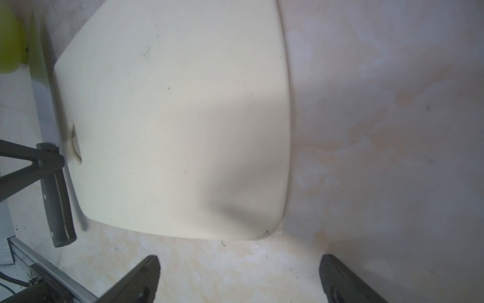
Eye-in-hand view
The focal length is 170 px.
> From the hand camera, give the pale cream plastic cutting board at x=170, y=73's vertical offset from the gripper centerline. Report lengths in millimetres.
up 83
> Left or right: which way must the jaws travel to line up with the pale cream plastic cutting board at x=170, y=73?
left
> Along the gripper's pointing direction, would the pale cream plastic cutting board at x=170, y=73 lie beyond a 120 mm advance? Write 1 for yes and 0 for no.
0
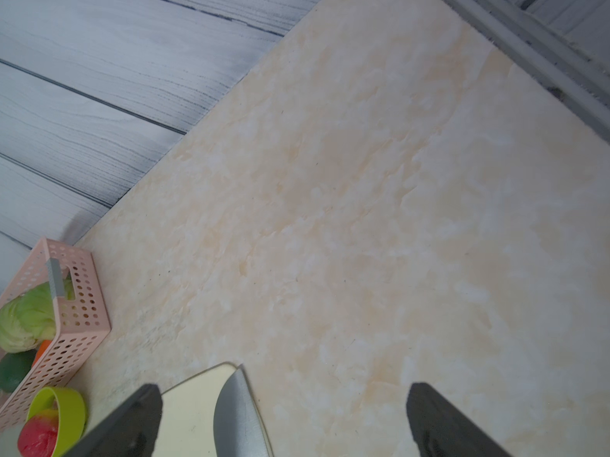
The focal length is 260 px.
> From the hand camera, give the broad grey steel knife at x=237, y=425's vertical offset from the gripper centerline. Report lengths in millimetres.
down 239
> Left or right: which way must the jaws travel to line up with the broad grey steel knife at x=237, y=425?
left
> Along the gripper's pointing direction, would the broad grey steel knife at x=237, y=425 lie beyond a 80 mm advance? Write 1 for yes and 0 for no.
1
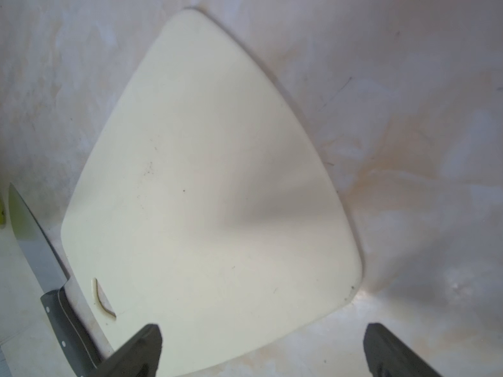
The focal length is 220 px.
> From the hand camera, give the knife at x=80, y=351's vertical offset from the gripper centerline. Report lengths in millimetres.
down 181
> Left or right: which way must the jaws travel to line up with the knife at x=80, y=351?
left
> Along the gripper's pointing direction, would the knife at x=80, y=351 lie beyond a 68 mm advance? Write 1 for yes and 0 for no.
1
